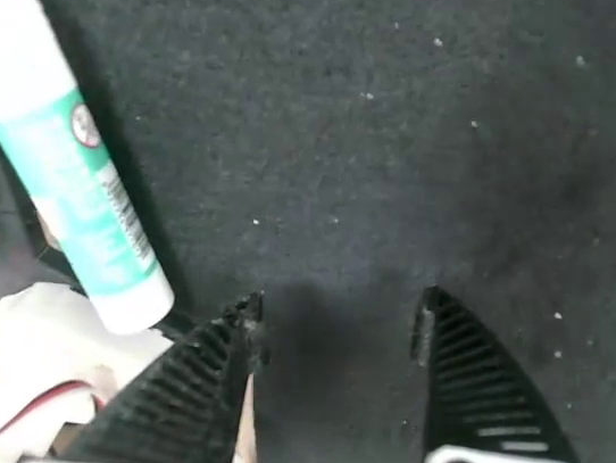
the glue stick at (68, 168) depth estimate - 11.3 cm
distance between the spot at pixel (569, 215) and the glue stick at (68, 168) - 11.4 cm
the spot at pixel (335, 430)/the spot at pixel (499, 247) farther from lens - the spot at pixel (335, 430)
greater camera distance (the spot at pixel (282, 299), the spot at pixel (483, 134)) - the spot at pixel (282, 299)
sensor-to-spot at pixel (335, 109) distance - 11.5 cm
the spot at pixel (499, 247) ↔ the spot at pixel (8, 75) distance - 11.5 cm
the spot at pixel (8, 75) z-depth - 10.2 cm
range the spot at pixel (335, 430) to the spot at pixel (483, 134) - 10.8 cm
